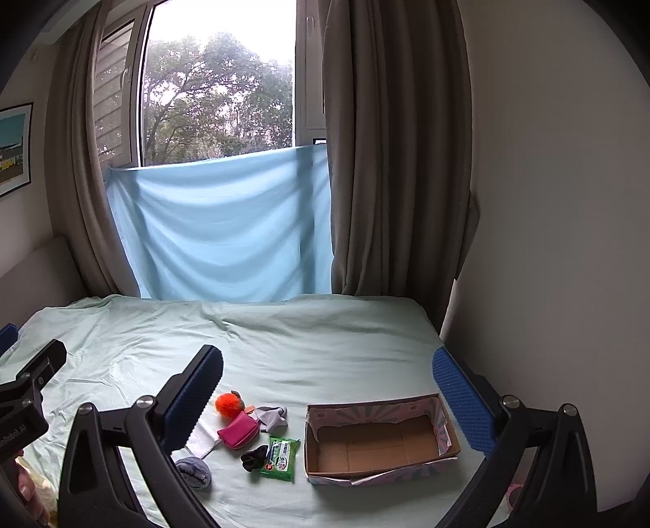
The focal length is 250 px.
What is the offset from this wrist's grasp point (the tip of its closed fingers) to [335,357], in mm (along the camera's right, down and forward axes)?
(32, 216, 637)

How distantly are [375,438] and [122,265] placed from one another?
4.761 ft

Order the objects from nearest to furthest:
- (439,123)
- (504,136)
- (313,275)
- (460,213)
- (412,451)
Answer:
(412,451) < (504,136) < (439,123) < (460,213) < (313,275)

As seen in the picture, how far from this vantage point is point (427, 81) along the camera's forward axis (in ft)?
2.15

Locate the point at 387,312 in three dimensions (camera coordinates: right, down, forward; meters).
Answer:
(0.231, 0.128, 0.902)

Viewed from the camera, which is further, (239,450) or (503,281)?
(503,281)

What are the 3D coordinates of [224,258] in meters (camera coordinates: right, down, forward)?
(-0.505, -0.100, 1.185)

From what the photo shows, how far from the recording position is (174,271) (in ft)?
3.95

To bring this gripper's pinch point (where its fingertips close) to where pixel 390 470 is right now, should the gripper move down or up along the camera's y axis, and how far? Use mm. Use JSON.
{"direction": "down", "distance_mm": 334}

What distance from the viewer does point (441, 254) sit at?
986mm

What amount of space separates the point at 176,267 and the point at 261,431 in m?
1.03

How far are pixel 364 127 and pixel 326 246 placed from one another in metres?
0.60

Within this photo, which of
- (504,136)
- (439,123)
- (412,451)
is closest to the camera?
(412,451)

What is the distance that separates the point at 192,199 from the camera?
1040 mm

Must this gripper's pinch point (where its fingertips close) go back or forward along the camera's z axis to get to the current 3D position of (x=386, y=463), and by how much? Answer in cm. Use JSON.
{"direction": "forward", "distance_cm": 31.9}

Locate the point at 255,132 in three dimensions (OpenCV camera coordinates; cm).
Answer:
(-31.5, -65.5, 95.4)

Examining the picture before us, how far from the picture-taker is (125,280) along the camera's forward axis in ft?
3.58

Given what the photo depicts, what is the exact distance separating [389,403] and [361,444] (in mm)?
127

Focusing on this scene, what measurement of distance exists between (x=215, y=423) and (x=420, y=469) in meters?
0.52

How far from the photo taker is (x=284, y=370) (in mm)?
727

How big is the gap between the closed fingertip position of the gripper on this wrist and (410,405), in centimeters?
51.3

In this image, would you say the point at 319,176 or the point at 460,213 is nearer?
the point at 460,213

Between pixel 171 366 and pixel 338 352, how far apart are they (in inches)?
22.91

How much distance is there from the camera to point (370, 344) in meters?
0.81

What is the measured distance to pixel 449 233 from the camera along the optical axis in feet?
3.04

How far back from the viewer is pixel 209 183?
101.3 cm
